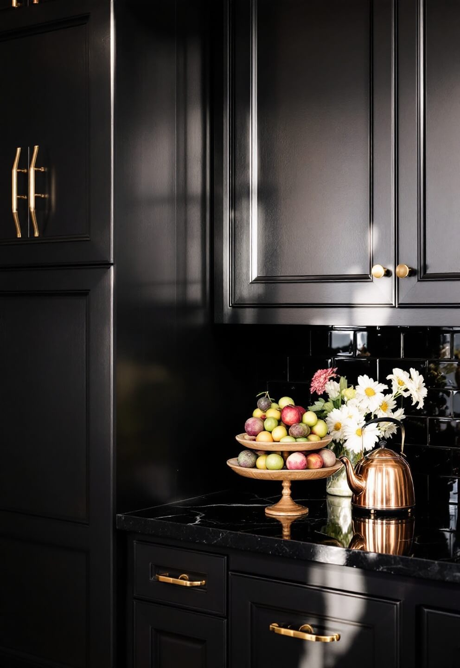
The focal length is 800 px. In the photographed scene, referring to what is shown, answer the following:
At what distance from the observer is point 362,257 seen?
84.0 inches

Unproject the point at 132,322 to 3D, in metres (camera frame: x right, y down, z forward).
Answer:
(-0.26, -0.03, 2.13)

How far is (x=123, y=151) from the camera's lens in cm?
210

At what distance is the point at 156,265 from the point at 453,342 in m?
0.90

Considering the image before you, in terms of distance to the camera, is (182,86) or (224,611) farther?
(182,86)

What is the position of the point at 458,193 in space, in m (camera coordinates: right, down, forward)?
(0.56, -0.35, 1.97)

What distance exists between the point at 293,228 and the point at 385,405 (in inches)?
22.5

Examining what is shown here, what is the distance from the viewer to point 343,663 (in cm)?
179

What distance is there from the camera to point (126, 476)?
2111 millimetres

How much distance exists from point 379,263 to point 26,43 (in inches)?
45.4

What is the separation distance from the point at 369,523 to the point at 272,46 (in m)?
1.35

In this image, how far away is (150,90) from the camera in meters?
2.21

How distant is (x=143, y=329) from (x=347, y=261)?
58cm

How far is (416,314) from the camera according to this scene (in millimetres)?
2055

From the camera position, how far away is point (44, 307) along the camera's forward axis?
2.21 meters

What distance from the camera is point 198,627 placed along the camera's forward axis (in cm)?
200

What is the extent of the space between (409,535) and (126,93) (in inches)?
52.8

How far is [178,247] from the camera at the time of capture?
2.30m

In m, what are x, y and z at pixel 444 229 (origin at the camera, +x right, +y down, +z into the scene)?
(0.54, -0.26, 2.00)
